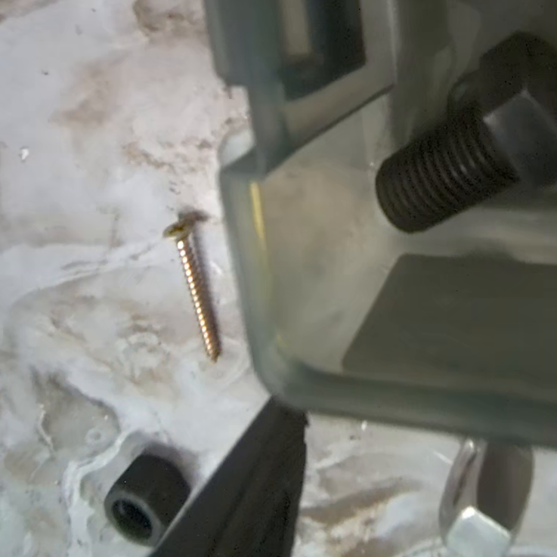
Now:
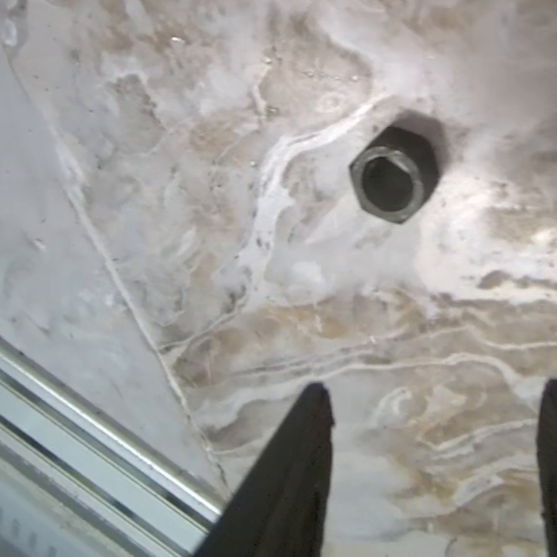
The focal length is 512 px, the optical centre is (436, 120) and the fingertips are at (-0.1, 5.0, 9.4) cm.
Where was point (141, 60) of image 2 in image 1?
out of view
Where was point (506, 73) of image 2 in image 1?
[209, 412]
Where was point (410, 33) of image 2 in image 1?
[132, 386]
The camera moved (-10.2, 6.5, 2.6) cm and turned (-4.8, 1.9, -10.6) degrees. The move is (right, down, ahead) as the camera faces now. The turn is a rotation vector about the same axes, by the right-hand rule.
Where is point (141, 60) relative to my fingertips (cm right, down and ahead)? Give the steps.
Match in image 1: out of view, so can't triangulate
Depth by eye ≈ 15.6 cm
Right of the camera = (x - centre x) × depth / focal length = (141 - 436) × 15.6 / 512 = -9.0 cm
Down from the camera = (y - centre y) × depth / focal length = (60 - 120) × 15.6 / 512 = -1.8 cm
Offset = (right, down, depth) - fingertips = (-9.0, -1.8, 15.6) - (-0.1, 5.0, 9.4) = (-8.9, -6.8, 6.2) cm
Is that point where the fingertips would close? no
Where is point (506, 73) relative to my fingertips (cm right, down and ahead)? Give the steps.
Match in image 1: (209, 412)
Lens distortion: small
Corrected for the turn = (209, 412) rotated by (4.8, -1.9, 10.6) degrees = (153, 316)
Shift in x = 153 - 506 = -353 px
Pixels from centre = 153 - 436 = -283 px
Depth = (focal length × move right - pixels from centre × move ahead) / shift = (512 × (-10.2) - (-283) × 2.6) / (-353) = (-5222.4 - (-735.8)) / (-353) = -4486.6 / (-353) = 12.7 cm
Right of the camera = (x - centre x) × depth / focal length = (506 - 436) × 12.7 / 512 = 1.7 cm
Down from the camera = (y - centre y) × depth / focal length = (73 - 120) × 12.7 / 512 = -1.2 cm
Offset = (right, down, depth) - fingertips = (1.7, -1.2, 12.7) - (-0.1, 5.0, 9.4) = (1.8, -6.2, 3.3) cm
Is that point where the fingertips would close? no
